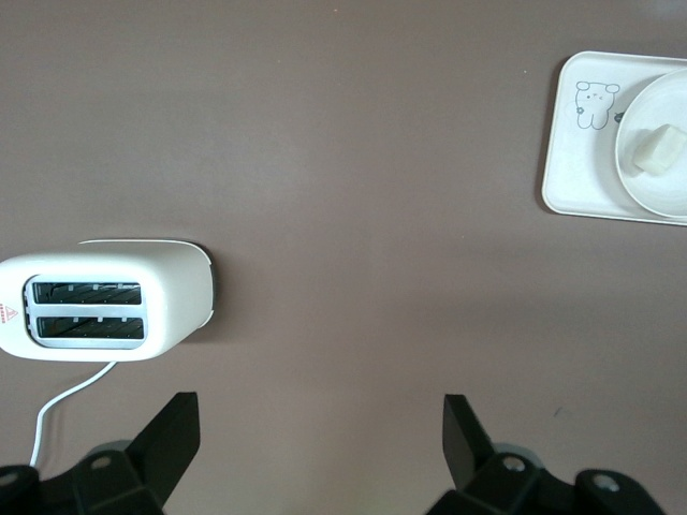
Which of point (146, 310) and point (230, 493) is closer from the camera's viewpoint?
point (146, 310)

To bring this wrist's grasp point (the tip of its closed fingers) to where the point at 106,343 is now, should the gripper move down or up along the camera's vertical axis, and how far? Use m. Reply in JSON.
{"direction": "down", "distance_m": 0.035}

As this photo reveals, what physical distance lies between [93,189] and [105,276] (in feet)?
0.700

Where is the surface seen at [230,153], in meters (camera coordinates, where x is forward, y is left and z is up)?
(0.603, 0.169, 0.157)

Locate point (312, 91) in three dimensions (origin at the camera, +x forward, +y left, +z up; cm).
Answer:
(58.7, 4.8, 24.1)

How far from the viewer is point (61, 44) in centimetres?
58.7

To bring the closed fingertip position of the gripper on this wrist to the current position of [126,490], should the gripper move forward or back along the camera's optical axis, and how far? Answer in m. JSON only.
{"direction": "back", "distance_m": 0.076}

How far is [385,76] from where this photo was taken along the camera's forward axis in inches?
22.93

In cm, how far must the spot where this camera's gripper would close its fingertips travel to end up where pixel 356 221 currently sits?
46.5

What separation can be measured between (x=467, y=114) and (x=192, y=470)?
2.297ft

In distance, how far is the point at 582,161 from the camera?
1.931 ft

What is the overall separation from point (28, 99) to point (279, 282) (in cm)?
45.0

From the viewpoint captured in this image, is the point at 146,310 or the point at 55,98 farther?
the point at 55,98

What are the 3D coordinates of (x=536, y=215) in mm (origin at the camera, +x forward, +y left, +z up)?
(604, -276, 69)

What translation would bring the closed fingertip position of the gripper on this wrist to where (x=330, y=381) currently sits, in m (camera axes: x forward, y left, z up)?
(0.483, 0.016, -0.124)

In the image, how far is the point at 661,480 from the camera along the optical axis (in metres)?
0.657

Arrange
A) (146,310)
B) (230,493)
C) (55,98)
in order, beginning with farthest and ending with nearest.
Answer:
1. (230,493)
2. (55,98)
3. (146,310)

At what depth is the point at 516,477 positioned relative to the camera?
0.099m

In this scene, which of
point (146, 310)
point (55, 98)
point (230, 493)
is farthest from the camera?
point (230, 493)

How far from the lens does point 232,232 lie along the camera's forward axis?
0.619m

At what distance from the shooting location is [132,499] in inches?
3.31

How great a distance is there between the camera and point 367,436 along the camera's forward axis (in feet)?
2.162

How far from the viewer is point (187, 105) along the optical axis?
0.594m

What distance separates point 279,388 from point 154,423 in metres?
0.549

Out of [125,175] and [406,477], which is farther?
[406,477]

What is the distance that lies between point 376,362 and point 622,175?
17.60 inches

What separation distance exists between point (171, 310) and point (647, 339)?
0.681 meters
